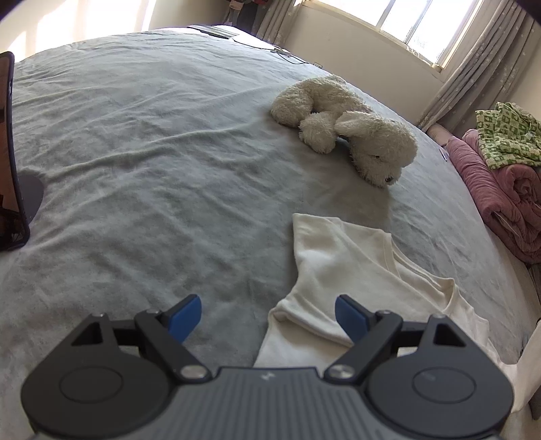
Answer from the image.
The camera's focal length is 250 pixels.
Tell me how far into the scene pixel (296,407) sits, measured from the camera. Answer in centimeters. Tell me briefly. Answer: Approximately 4.8 centimeters.
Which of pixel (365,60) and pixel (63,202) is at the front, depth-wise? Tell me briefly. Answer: Pixel (63,202) is closer.
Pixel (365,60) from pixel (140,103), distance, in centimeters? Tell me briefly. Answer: The distance is about 216.4 centimeters.
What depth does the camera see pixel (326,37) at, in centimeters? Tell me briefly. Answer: It's about 164.0 centimeters away.
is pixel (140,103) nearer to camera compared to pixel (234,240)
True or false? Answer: false
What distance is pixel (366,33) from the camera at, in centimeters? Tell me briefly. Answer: Roughly 149.4 centimeters from the viewpoint.
